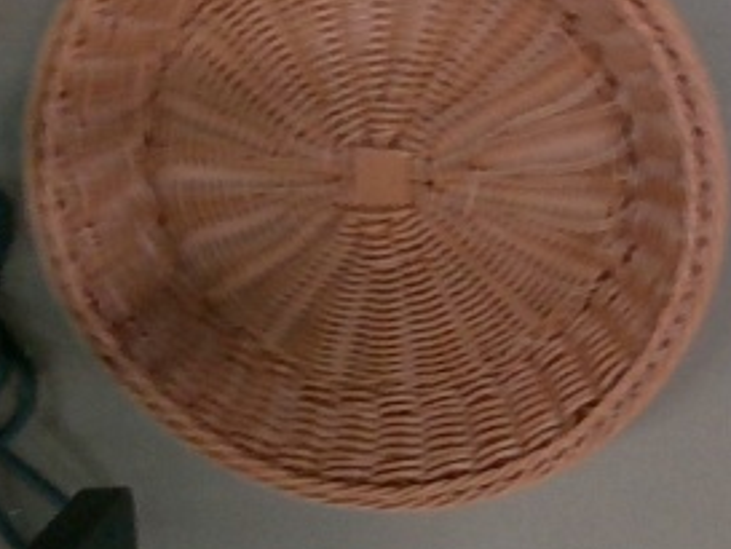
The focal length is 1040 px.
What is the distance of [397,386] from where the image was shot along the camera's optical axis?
20.21 inches

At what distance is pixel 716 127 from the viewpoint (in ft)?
1.289

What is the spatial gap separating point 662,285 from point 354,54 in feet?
0.546

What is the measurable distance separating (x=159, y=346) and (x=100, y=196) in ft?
0.241

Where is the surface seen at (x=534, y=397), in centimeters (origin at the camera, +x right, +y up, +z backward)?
(7.9, -5.7, -48.2)

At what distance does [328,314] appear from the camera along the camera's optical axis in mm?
505

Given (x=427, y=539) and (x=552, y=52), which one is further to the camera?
(x=427, y=539)

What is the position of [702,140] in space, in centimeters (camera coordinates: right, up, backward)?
(13.4, 5.3, -39.6)

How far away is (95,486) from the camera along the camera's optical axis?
584mm

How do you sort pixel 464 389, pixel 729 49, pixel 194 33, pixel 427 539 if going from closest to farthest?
pixel 729 49 → pixel 194 33 → pixel 464 389 → pixel 427 539

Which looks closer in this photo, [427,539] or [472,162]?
[472,162]

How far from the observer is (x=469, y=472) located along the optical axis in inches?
18.92

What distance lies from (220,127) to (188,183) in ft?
0.106

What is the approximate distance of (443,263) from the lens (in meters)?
0.483

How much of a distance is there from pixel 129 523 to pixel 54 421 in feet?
1.404

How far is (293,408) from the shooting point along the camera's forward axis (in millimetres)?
512

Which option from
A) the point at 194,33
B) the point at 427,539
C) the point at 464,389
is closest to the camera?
the point at 194,33

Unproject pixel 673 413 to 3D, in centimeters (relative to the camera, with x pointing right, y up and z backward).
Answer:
(15.2, -6.9, -50.6)

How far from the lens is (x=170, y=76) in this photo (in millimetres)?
476

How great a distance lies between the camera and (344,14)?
17.63 inches

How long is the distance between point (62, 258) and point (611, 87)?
24.8 centimetres

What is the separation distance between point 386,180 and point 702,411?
0.194 m
